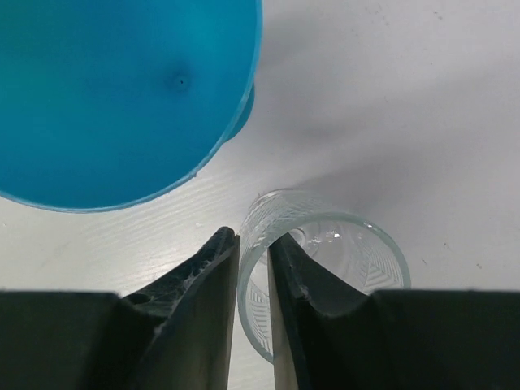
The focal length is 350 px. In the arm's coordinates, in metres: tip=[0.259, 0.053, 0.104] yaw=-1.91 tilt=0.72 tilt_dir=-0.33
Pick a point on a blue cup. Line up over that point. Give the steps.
Blue cup: at (84, 97)
Spot straight below the gripper: (255, 198)
Gap right in the image ≈ -0.062 m
Gap up in the image ≈ 0.056 m
Image right, in the arm's axes = (cos(yaw), sin(yaw)) = (cos(-1.91), sin(-1.91)) = (-0.333, -0.943)
Image up, in the arm's axes = (-sin(yaw), cos(yaw)) = (0.943, -0.333)
Move = gap right × image right + gap up × image up = -0.062 × (-0.333, -0.943) + 0.056 × (0.943, -0.333) = (0.073, 0.040) m
Target = tip + move = (0.259, 0.053) + (0.073, 0.040) = (0.332, 0.093) m
Distance to move = √(0.073² + 0.040²) = 0.083 m
Lined up before moving (within 0.02 m)? 0.083 ≥ 0.02, so no
